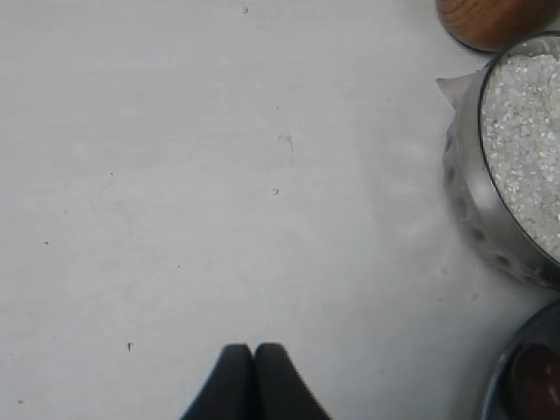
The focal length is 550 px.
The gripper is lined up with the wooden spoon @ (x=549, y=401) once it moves 15.4 cm right and 10.5 cm down.
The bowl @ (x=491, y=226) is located 19.4 cm from the end effector's fingertips.
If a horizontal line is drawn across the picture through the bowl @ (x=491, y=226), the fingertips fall below it.
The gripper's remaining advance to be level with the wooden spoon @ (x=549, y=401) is 13.6 cm.
